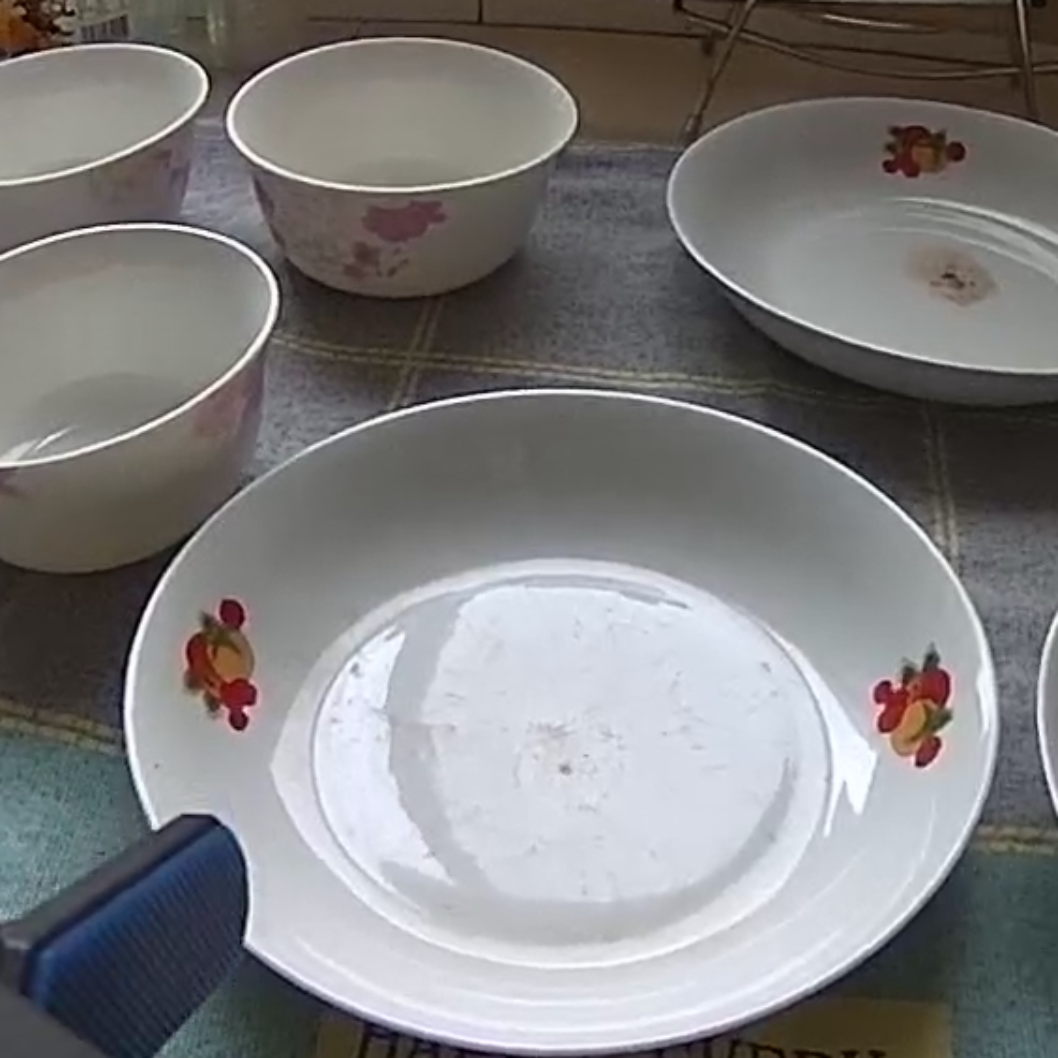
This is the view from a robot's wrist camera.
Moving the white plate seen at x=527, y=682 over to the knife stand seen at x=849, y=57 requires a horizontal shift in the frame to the right.
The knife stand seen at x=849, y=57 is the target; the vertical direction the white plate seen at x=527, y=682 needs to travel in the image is up.
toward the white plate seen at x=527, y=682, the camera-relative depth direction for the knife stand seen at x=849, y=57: closer
